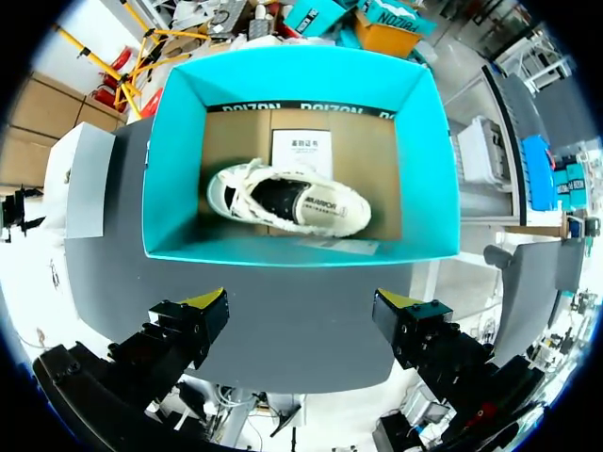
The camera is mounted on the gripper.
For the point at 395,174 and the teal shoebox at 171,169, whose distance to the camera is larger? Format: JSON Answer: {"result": "point at 395,174"}
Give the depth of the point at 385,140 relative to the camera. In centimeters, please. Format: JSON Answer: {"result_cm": 34.1}
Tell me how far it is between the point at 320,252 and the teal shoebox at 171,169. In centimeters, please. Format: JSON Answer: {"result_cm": 24.7}
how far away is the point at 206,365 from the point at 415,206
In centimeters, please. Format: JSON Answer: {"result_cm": 56.8}
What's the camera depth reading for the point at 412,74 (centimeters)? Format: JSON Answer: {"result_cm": 21.2}
